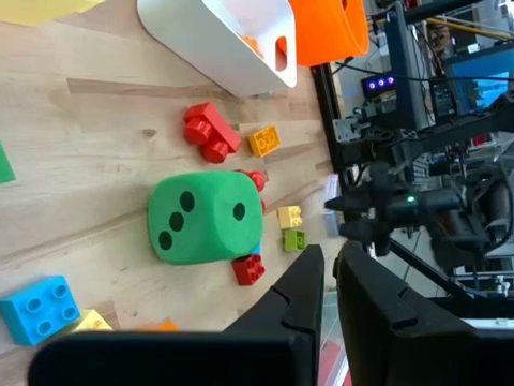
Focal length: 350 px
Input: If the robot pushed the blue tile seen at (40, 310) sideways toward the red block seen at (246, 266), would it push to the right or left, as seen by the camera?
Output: Right
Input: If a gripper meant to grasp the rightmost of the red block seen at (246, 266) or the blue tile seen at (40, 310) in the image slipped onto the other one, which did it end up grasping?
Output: The blue tile
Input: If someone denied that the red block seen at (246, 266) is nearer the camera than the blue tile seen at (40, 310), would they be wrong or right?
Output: Right
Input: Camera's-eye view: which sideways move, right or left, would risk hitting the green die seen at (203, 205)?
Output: Left
